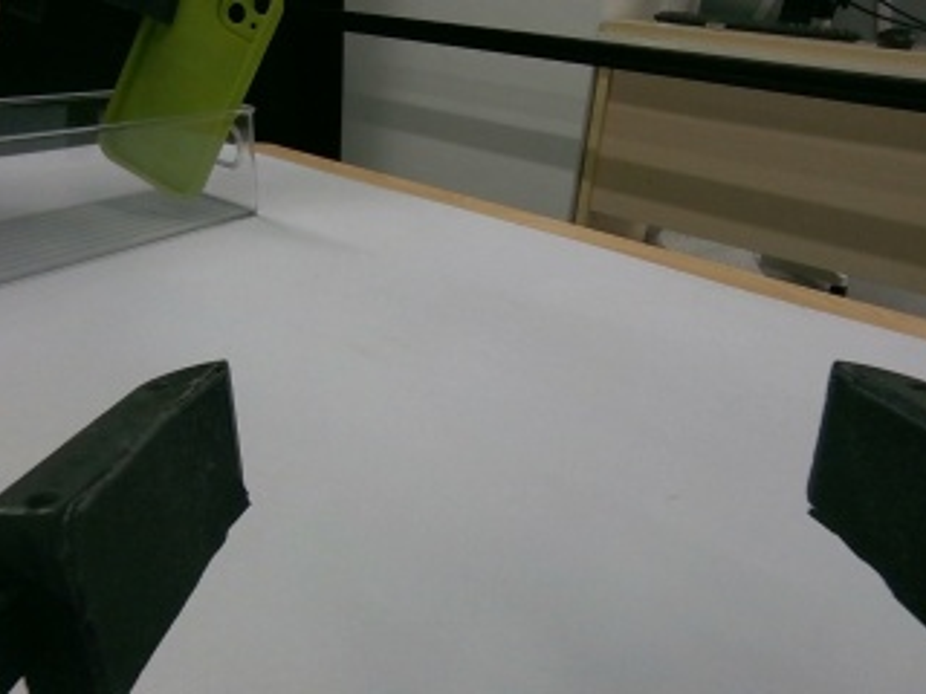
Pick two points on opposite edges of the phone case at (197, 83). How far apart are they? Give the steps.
Physical size ≈ 7.5 cm
Endpoints: (131, 53), (239, 103)
Size in pixels = √((239 - 131)² + (103 - 53)²) = 119 px
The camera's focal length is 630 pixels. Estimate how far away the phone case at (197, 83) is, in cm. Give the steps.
Depth = focal length · physical size / size in pixels = 630 · 7.5 / 119 = 39.7 cm
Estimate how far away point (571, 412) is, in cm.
26.9
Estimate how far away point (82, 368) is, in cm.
27.1
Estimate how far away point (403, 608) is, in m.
0.179
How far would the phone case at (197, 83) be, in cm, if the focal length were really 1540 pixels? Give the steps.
Depth = focal length · physical size / size in pixels = 1540 · 7.5 / 119 = 97.1 cm
